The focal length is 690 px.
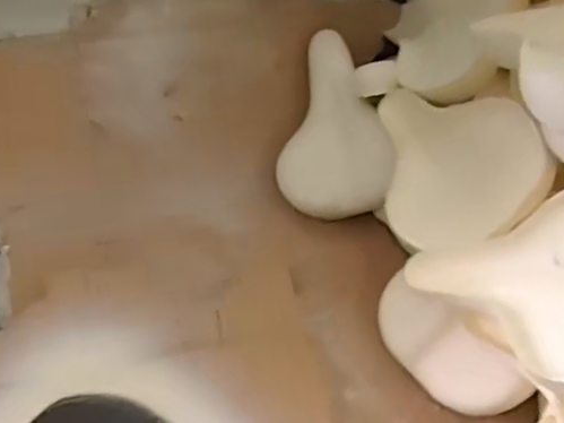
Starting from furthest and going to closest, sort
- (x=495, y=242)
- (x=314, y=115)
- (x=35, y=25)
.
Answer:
(x=314, y=115) > (x=35, y=25) > (x=495, y=242)

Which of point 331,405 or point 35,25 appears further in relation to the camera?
point 35,25

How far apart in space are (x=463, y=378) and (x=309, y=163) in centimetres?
36.7

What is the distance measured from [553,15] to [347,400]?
1.540ft

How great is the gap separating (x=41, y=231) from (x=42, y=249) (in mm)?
24

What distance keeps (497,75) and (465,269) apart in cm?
26.9

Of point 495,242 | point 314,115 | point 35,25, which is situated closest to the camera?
point 495,242

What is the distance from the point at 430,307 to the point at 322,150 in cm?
30.2

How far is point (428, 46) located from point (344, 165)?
0.190 meters

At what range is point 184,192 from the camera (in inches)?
37.89

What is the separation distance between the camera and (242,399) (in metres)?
0.758

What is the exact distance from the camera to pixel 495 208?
71.7 centimetres

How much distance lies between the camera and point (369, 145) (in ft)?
3.021

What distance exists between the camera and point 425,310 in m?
0.729

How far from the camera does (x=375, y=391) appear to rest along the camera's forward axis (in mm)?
761

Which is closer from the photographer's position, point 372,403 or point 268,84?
point 372,403

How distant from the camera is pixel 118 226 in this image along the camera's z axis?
930mm

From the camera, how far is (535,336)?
2.096 feet

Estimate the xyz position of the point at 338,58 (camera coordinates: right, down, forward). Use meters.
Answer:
(0.077, -0.210, 0.939)

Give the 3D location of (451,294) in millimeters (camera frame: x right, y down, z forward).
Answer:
(175, 86, 701)

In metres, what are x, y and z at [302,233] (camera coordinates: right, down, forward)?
(0.028, 0.030, 0.948)

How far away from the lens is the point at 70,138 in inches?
34.98

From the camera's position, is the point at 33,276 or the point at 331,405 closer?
the point at 331,405
